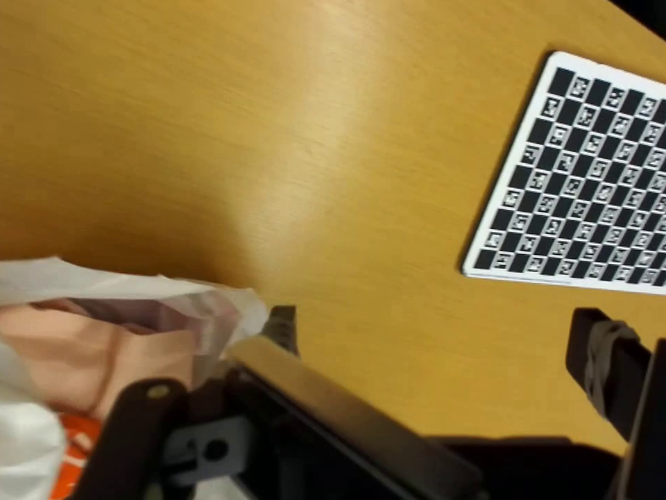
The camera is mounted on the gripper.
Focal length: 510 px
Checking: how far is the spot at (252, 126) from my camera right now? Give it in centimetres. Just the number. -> 35.3
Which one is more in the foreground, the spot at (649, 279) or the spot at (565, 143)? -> spot at (565, 143)
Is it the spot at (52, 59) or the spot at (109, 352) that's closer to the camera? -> spot at (52, 59)
